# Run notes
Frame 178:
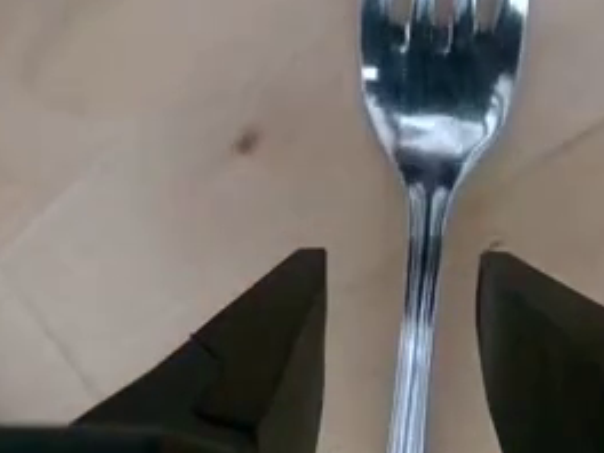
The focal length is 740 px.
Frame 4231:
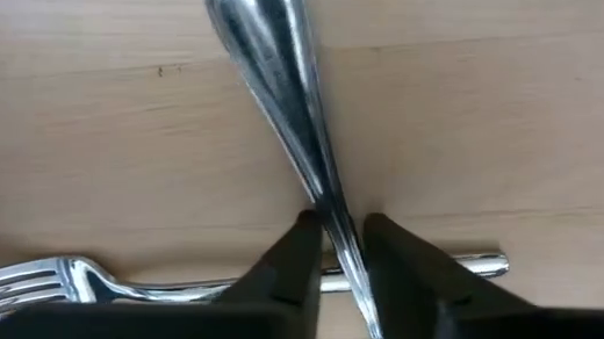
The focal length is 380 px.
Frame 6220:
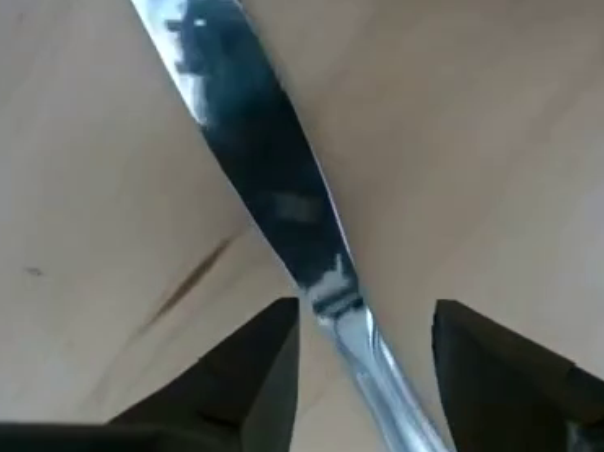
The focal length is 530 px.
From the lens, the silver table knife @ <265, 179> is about 112 mm away.
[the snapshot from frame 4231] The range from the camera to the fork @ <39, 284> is 107 mm.
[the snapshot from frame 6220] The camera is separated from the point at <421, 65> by 109 mm.
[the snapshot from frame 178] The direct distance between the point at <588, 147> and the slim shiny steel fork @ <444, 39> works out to 31 mm.
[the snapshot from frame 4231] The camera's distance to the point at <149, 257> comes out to 103 mm.
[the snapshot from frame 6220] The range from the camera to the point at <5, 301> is 115 mm.
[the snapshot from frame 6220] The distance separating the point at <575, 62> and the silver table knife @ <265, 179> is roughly 71 mm.
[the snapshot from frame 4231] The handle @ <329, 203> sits 91 mm from the camera.
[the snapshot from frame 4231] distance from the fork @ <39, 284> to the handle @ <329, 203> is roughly 87 mm
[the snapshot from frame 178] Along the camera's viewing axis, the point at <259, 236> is 139 mm out.
